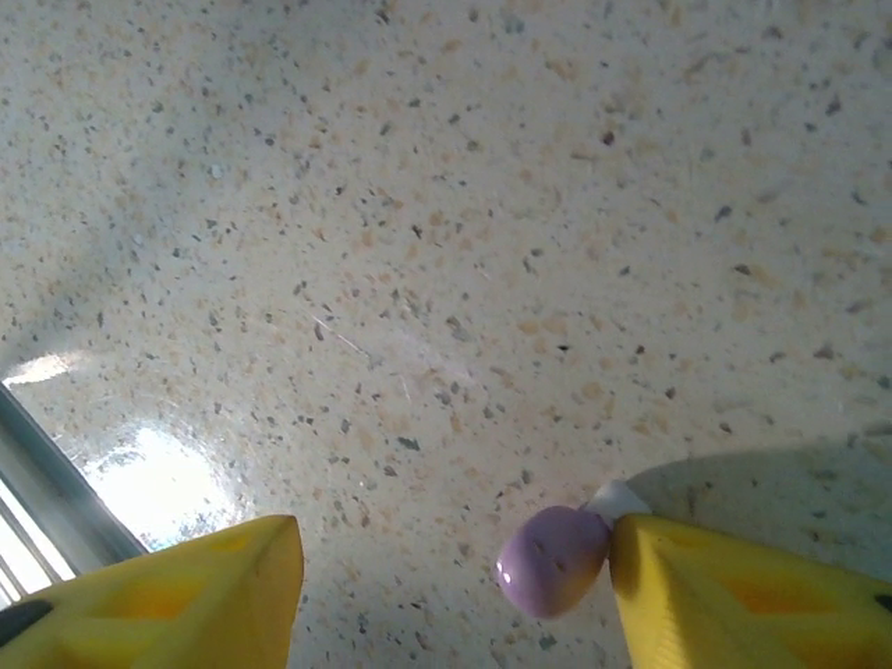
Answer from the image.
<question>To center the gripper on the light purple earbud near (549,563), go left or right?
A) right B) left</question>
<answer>A</answer>
